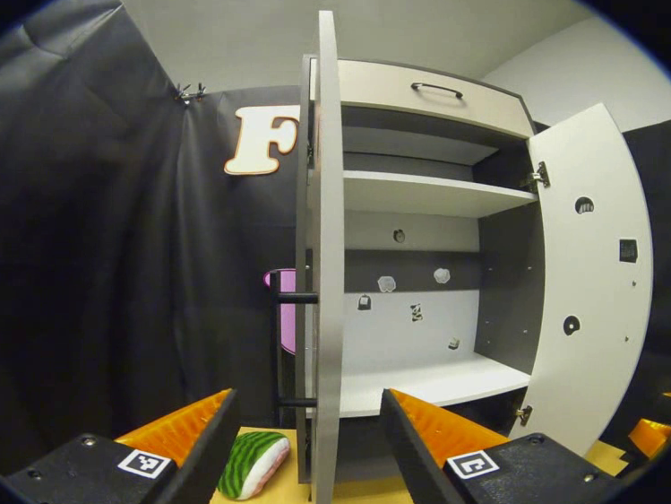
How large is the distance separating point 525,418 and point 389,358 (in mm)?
409

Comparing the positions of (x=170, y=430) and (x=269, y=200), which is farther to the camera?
(x=269, y=200)

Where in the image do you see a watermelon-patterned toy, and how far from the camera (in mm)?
[252,464], 459 mm

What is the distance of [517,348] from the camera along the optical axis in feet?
1.78

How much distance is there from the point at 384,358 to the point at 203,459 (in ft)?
2.28

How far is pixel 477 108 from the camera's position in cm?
47.4

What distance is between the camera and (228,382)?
2.598 feet

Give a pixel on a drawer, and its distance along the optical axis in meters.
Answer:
(429, 94), 0.462 meters

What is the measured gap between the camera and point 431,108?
46.0cm

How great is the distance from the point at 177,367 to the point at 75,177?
2.342ft

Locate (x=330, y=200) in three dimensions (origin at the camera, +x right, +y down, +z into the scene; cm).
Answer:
(-0.3, -3.8, 18.1)

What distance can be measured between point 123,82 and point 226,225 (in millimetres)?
592

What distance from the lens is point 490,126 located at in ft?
1.56

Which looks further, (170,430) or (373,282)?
(373,282)

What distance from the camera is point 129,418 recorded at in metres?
0.48

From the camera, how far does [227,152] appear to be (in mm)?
829

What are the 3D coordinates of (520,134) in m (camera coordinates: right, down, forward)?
(0.408, -0.295, 0.480)

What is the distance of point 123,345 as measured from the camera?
1.771ft

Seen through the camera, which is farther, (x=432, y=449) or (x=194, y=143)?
(x=194, y=143)
